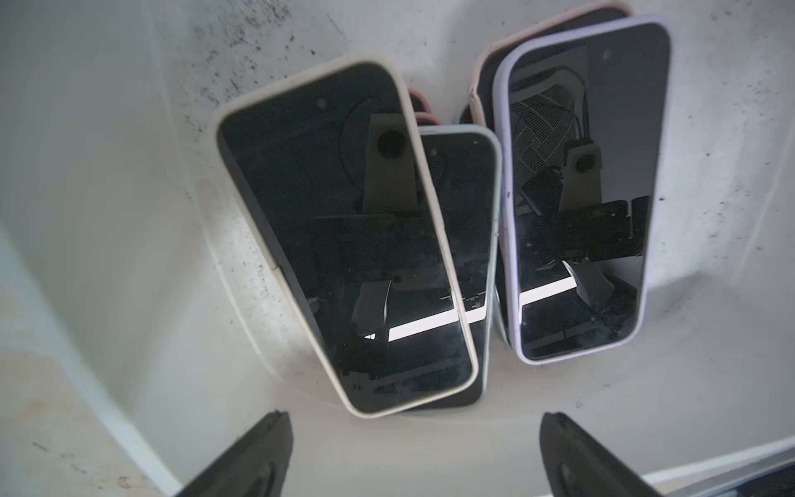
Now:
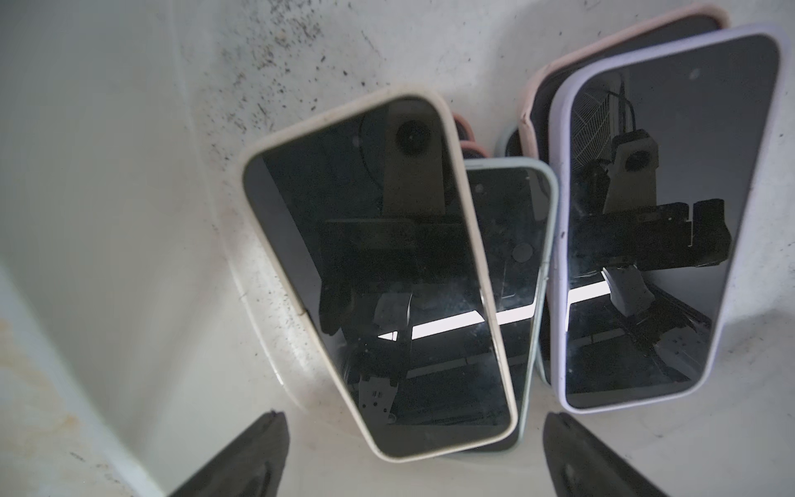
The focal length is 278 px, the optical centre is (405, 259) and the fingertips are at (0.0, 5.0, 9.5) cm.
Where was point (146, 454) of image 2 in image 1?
[136, 411]
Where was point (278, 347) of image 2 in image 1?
[254, 317]
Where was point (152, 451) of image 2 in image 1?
[142, 408]
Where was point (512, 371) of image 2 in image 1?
[473, 327]
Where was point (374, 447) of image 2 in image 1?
[349, 405]
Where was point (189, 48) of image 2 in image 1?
[163, 24]
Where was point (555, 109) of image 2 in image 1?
[496, 81]
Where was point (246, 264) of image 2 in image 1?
[220, 234]
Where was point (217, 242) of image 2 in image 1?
[192, 209]
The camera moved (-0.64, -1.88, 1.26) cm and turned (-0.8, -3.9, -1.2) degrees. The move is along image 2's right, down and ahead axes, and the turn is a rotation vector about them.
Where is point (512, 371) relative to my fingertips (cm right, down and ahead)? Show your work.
In image 1: (473, 327)
Lens distortion: small
Corrected for the turn = (473, 327) rotated by (0.8, 3.9, 1.2) degrees = (492, 326)
Disparity in y = 326 − 371 = -45 px
Pixels from centre = 326 − 259 = 67 px
Depth = (focal length × move down − pixels from centre × move ahead) / disparity = (278 × (-1.88) − 67 × 1.26) / (-45) = (-522.64 − 84.42) / (-45) = -607.06 / (-45) = 13.5 cm
Right of the camera ≈ 5.2 cm
Down from the camera ≈ 5.1 cm
From the fingertips = (right, down, depth) − fingertips = (5.2, 5.1, 13.5) − (0.0, 5.0, 9.5) = (5.2, 0.1, 4.0) cm
Would closing now pinch that exact spot? no
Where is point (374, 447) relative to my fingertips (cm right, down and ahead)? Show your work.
In image 1: (349, 405)
Lens distortion: small
Corrected for the turn = (349, 405) rotated by (0.8, 3.9, 1.2) degrees = (366, 397)
Disparity in y = 397 − 447 = -50 px
Pixels from centre = 397 − 259 = 138 px
Depth = (focal length × move down − pixels from centre × move ahead) / disparity = (278 × (-1.88) − 138 × 1.26) / (-50) = (-522.64 − 173.88) / (-50) = -696.52 / (-50) = 13.9 cm
Right of the camera ≈ -1.6 cm
Down from the camera ≈ 8.8 cm
From the fingertips = (right, down, depth) − fingertips = (-1.6, 8.8, 13.9) − (0.0, 5.0, 9.5) = (-1.6, 3.8, 4.4) cm
Would closing now pinch that exact spot? no
